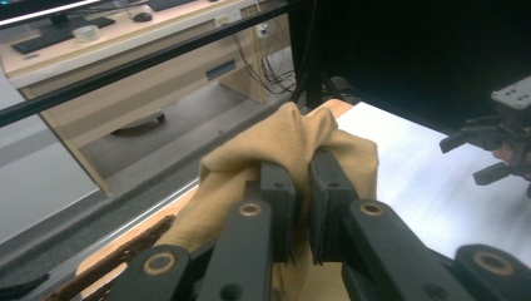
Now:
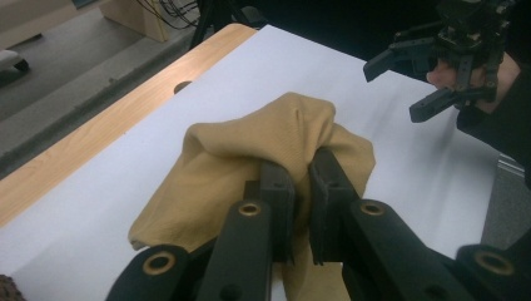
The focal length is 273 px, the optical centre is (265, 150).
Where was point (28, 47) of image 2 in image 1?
[166, 104]
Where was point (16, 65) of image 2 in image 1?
[158, 118]
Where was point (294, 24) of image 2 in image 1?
[379, 93]
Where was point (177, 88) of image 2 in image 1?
hidden
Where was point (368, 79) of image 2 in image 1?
[444, 151]
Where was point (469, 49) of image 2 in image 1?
[522, 137]
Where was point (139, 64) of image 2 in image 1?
[242, 120]
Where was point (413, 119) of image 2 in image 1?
[477, 183]
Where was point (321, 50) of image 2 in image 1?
[405, 125]
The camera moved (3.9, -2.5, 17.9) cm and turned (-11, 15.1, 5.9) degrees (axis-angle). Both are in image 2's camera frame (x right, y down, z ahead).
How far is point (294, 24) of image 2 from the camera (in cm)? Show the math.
Match in image 1: (379, 93)
Lens distortion: small
Without the rotation = (379, 93) rotated by (11, -15.1, -5.9) degrees = (297, 33)
Parallax in y = 33 − 24 = 9 px, too small to triangulate
Estimated depth ≈ 150.7 cm
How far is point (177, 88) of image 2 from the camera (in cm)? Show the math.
Match in image 1: hidden, so can't triangulate
Estimated depth ≈ 52.4 cm
